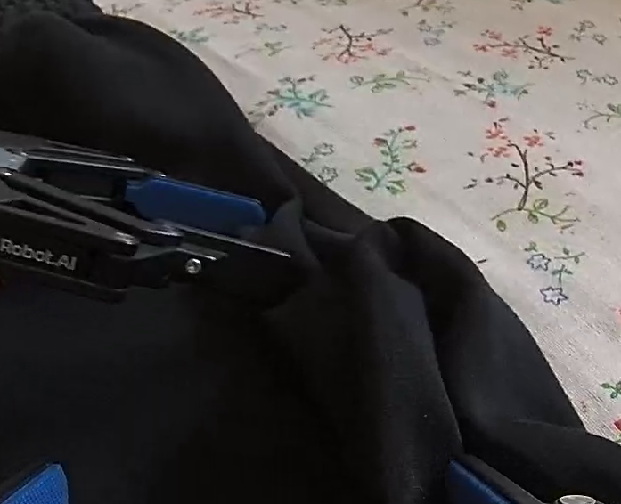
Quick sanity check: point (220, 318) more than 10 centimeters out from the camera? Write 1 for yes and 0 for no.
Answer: 1
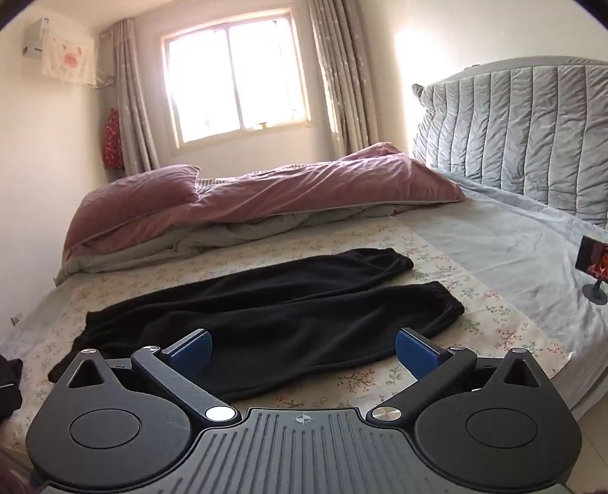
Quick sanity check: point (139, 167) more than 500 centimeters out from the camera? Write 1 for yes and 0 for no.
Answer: 0
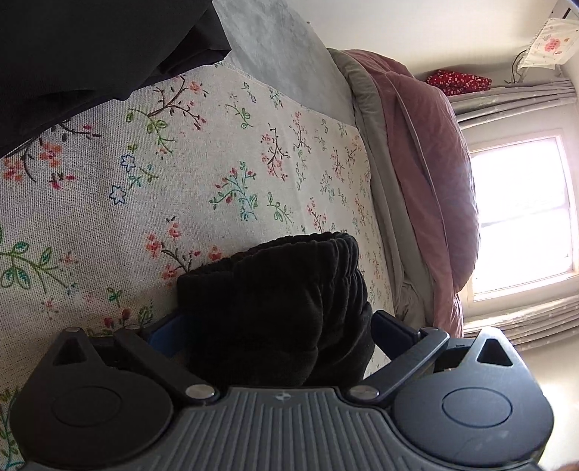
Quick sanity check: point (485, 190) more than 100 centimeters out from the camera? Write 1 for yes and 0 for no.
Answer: 1
